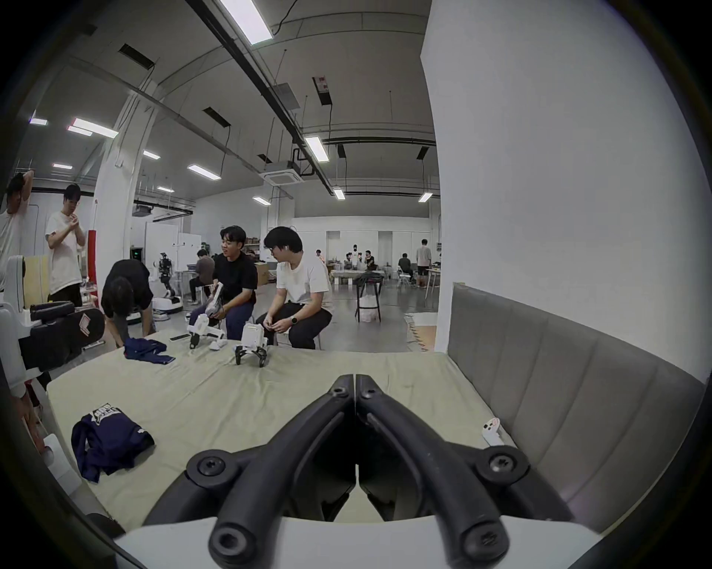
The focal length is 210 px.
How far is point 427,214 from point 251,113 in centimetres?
751.9

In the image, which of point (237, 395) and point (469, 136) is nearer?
point (237, 395)

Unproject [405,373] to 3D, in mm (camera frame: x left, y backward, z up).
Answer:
(-216, -863, -389)

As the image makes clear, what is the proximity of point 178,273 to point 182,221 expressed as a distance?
23.032ft

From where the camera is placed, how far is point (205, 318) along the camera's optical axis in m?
1.043

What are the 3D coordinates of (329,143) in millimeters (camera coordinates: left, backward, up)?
(628, -4172, 3285)

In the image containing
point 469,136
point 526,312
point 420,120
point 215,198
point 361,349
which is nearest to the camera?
point 526,312

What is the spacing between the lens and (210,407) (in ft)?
1.735

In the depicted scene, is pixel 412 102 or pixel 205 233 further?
pixel 205 233

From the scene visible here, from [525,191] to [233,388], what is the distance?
1.246m

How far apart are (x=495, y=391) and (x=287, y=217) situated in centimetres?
927.9

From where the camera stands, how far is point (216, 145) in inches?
160.45

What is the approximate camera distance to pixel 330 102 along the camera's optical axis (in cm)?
428.3

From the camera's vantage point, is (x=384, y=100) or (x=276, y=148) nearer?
(x=384, y=100)

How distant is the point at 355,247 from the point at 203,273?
582.0 centimetres

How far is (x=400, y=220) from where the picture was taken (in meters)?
8.259

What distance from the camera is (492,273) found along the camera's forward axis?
0.743m

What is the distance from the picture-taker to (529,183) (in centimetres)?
45.1

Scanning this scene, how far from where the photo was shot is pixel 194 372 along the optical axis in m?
0.715

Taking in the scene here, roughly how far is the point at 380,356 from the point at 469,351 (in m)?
0.452

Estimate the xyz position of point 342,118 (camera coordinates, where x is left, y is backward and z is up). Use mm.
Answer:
(410, -5040, 4997)

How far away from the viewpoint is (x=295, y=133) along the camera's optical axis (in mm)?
3533

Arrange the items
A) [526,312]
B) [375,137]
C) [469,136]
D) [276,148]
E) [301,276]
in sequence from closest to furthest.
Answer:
[526,312], [469,136], [301,276], [375,137], [276,148]
